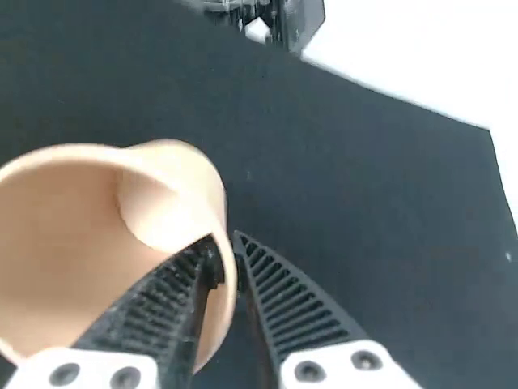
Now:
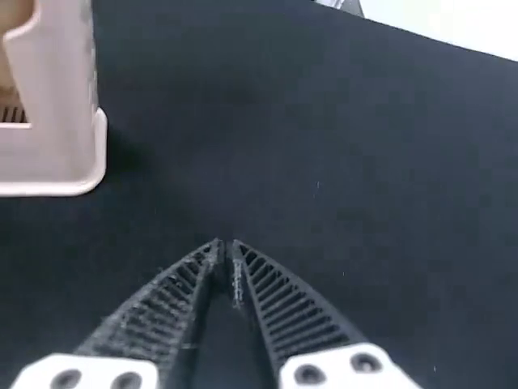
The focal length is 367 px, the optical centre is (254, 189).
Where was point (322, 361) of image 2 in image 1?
on the gripper
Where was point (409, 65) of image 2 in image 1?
[323, 120]
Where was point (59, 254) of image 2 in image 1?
out of view
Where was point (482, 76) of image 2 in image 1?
[392, 132]
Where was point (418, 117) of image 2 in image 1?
[321, 180]
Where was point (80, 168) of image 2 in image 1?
out of view
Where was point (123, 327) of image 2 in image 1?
on the gripper
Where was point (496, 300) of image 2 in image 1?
hidden
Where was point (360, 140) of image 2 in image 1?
[258, 210]
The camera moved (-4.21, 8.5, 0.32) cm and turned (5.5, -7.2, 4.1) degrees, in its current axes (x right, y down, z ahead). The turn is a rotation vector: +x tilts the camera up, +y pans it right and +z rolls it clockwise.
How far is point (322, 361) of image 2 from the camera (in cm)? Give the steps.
In image 1: it moves with the camera, so can't triangulate
Depth ≈ 7.8 cm
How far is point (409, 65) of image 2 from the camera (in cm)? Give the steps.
In image 1: (323, 120)
Lens distortion: small
Without the rotation = (323, 120) rotated by (-5.5, 7.2, -4.1) degrees = (367, 148)
Shift in y = 148 - 65 = 83 px
Pixels from centre = 148 - 189 = -41 px
Depth = (focal length · move down - pixels from centre · move ahead) / shift = (367 · 8.5 - (-41) · 0.32) / 83 = (3119.5 - (-13.12)) / 83 = 3132.62 / 83 = 37.7 cm
